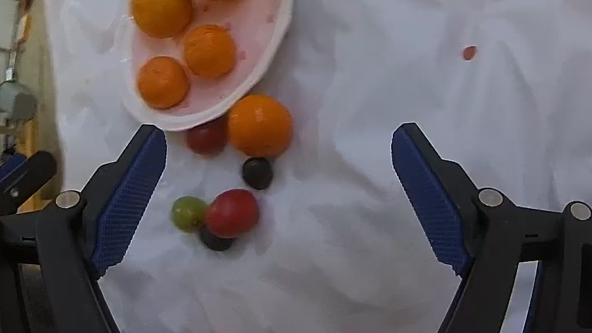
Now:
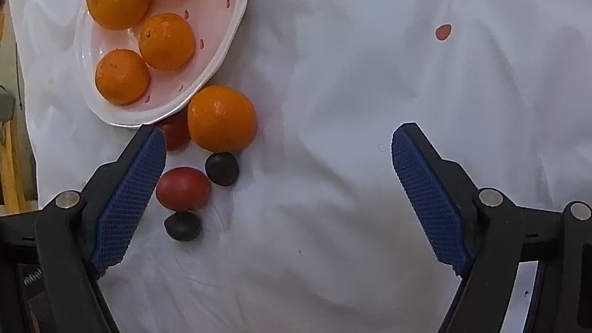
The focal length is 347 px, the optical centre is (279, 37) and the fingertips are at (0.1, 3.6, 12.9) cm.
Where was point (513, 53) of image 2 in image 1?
[532, 72]
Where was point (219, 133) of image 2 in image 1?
[257, 139]
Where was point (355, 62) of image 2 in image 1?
[388, 76]
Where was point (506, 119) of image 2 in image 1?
[522, 132]
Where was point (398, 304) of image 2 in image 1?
[416, 301]
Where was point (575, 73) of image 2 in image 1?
[587, 92]
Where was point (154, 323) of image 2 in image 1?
[173, 319]
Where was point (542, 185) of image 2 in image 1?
[554, 192]
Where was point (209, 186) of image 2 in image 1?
[243, 189]
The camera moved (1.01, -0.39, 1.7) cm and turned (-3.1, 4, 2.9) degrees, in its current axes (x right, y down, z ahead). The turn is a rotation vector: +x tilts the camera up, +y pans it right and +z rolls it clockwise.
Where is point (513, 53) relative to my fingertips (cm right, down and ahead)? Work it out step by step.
Same point in image 1: (532, 72)
Lens distortion: too large to triangulate
Estimated depth: about 14.1 cm
Right of the camera: about 11.5 cm
Down from the camera: about 0.8 cm
From the fingertips = (right, down, depth) - fingertips = (11.5, 0.8, 14.1) - (0.1, 3.6, 12.9) = (11.4, -2.8, 1.2) cm
Is that point where the fingertips would close? no
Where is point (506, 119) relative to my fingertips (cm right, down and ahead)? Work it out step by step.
Same point in image 1: (522, 132)
Lens distortion: too large to triangulate
Estimated depth: about 13.3 cm
Right of the camera: about 10.6 cm
Down from the camera: about 3.8 cm
From the fingertips = (right, down, depth) - fingertips = (10.6, 3.8, 13.3) - (0.1, 3.6, 12.9) = (10.5, 0.2, 0.4) cm
Is that point where the fingertips would close? no
